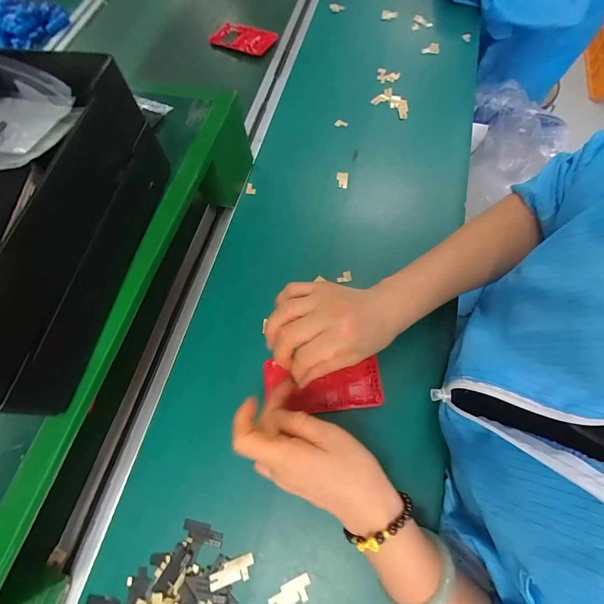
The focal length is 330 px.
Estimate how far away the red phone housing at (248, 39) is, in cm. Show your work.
Edges: (214, 31), (272, 46)
Actual size ≈ 11.0 cm
Apparent size = √((272 - 214)² + (46 - 31)²) = 60 px
Distance from the camera = focal length × actual size / apparent size = 330 × 11.0 / 60 = 60.5 cm
